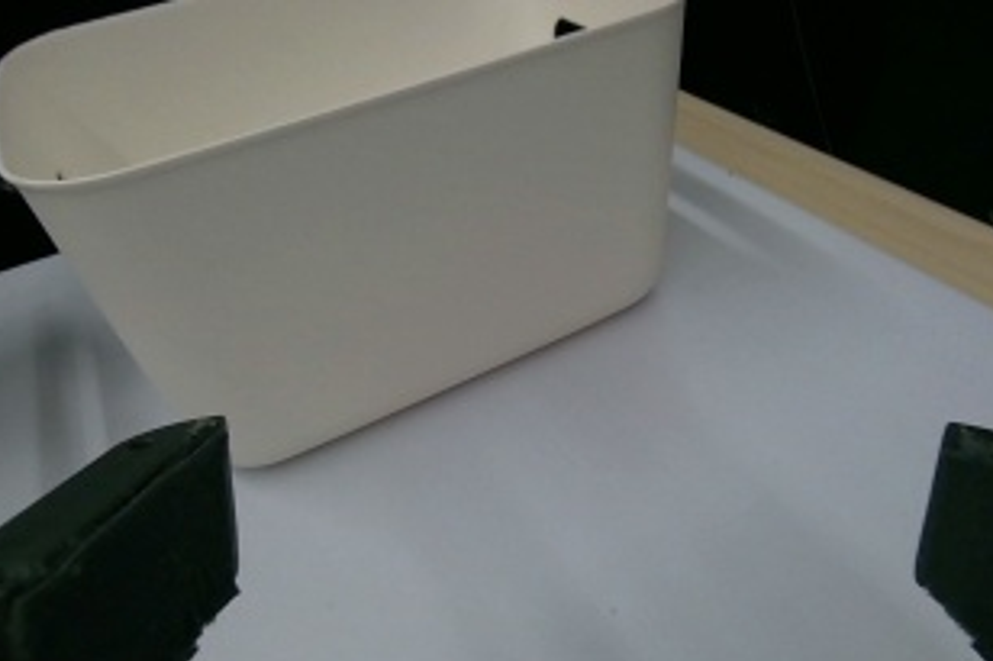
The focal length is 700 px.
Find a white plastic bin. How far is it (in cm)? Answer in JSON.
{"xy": [343, 185], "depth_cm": 23.6}
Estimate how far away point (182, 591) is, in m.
0.07
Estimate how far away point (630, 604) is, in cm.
24.6
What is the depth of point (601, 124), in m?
0.27
